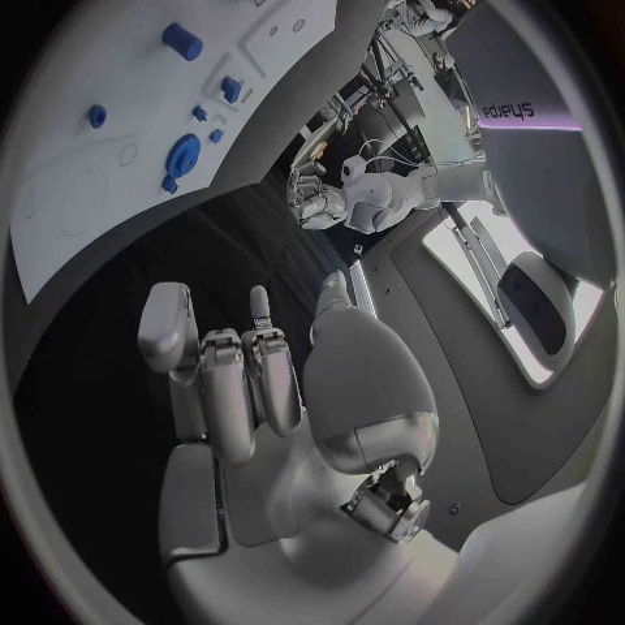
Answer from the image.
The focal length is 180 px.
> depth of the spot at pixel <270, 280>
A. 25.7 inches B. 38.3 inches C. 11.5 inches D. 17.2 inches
B
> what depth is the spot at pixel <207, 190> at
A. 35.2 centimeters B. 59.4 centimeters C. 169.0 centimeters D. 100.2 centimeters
A
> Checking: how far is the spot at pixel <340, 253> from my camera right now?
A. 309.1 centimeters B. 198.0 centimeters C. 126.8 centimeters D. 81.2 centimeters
A
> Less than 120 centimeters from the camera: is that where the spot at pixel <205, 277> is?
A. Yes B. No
A
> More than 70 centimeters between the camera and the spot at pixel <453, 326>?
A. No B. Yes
B
